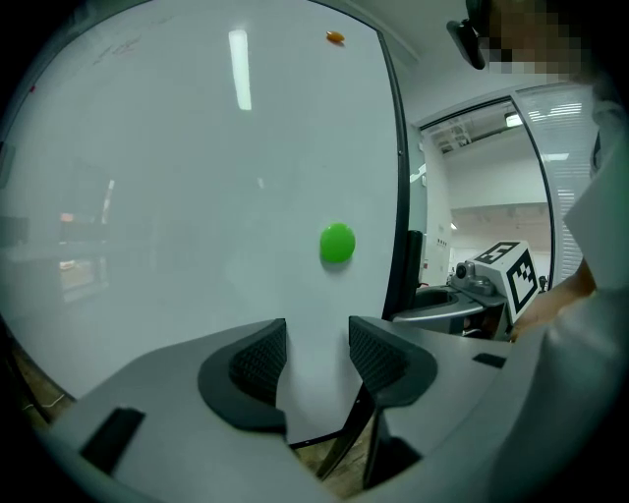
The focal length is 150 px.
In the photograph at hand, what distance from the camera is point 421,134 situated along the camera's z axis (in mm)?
967

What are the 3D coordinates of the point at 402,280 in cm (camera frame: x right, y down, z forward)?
(9.5, 3.5, 14.6)

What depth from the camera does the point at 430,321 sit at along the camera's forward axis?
0.115 metres

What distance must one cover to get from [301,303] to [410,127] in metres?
1.592

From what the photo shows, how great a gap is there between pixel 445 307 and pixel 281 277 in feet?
0.557

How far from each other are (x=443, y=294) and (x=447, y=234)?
103.22 inches

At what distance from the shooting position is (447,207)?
192.1cm

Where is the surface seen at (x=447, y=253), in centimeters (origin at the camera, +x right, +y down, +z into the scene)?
(206.4, 8.2, 185.6)

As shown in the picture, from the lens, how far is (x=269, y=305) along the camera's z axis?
0.098 meters

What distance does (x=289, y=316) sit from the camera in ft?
0.324

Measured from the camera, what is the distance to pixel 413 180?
90.7 centimetres

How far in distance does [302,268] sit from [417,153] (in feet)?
4.628

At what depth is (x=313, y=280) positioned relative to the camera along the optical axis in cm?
10.2

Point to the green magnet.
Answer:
[338,242]

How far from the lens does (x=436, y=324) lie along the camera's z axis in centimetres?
11.2
